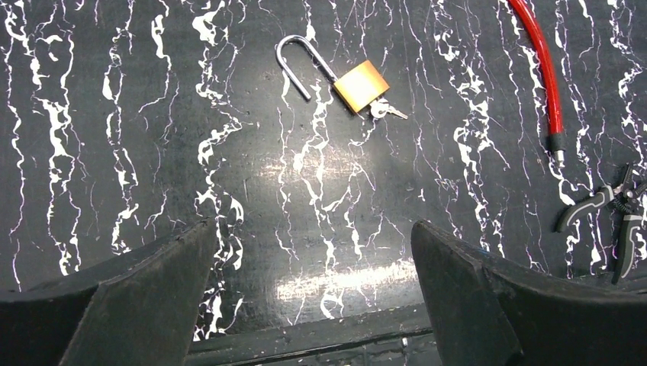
Q1. Give me the depth of pixel <36, 260>. Answer in inches. A rough figure will do.
A1. 13

Q2. Give me the depth of pixel <568, 99>. Answer in inches. A rough figure will do.
A2. 19

Q3. Give me the depth of pixel <147, 230>. Answer in inches. A rough figure will do.
A3. 14

Q4. Give me the depth of pixel <62, 160>. Answer in inches. A rough figure will do.
A4. 14

